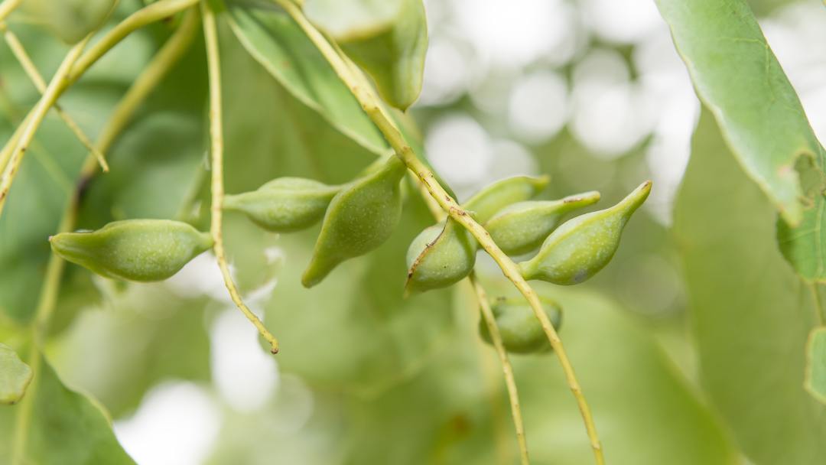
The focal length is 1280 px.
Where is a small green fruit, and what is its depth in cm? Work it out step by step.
Pixel: (133, 248)
Opposite edges: (53, 249), (210, 246)
Size in pixels = √((210 - 53)² + (249 - 246)²) = 157 px
Physical size ≈ 2.2 cm
Distance from the camera = focal length · physical size / size in pixels = 1280 · 2.2 / 157 = 17.9 cm
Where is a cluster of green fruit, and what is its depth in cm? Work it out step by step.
Pixel: (372, 226)
Opposite edges: (50, 239), (616, 239)
Size in pixels = 616 - 50 = 566 px
Physical size ≈ 7.9 cm
Distance from the camera = focal length · physical size / size in pixels = 1280 · 7.9 / 566 = 17.9 cm
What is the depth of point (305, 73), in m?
0.218
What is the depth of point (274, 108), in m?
0.256
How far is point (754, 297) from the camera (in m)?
0.238
